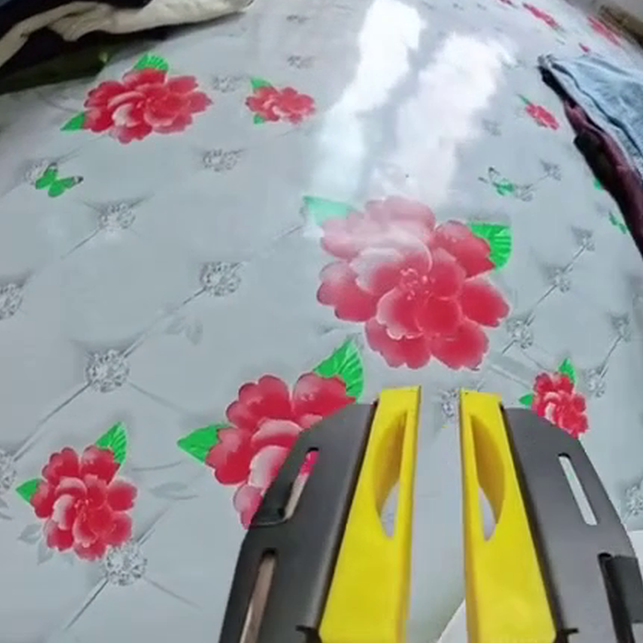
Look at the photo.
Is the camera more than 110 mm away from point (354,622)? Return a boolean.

false

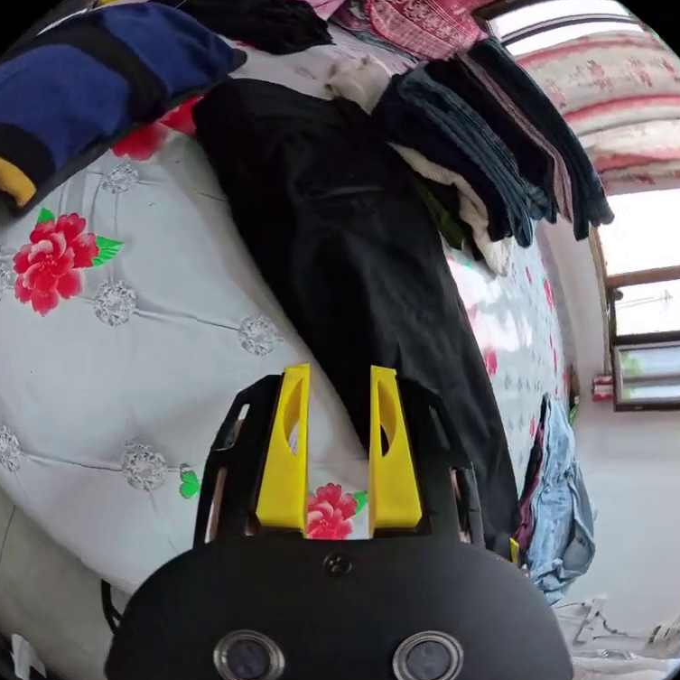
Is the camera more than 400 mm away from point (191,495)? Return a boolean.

false

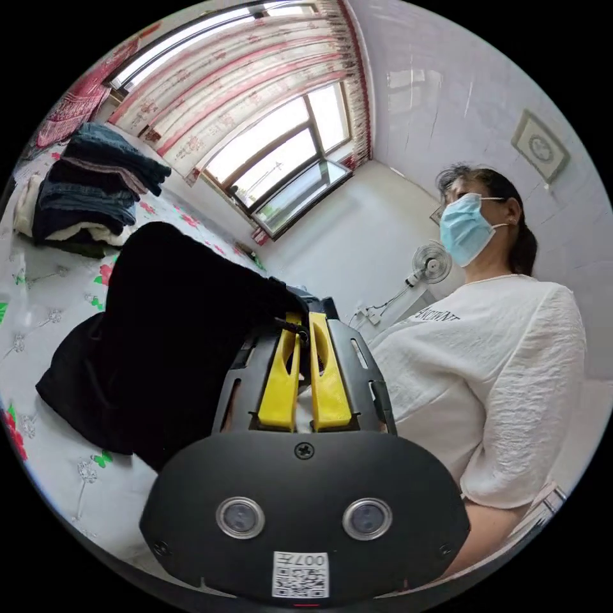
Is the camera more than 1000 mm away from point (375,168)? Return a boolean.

true

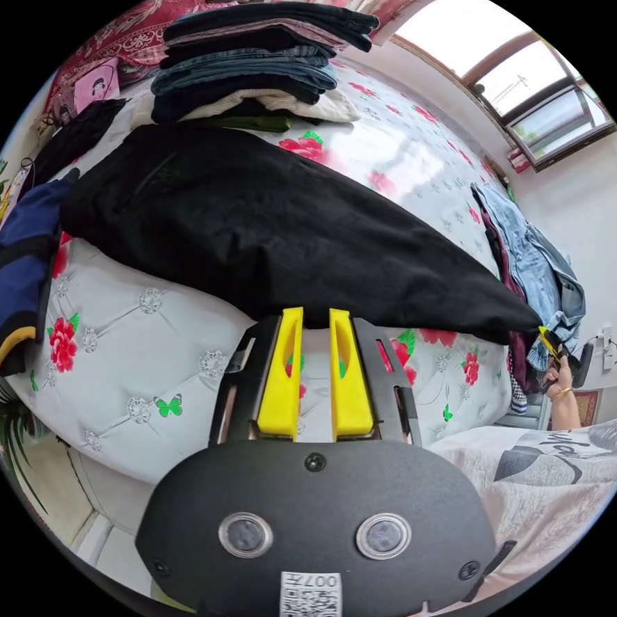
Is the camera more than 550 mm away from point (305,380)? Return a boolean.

false

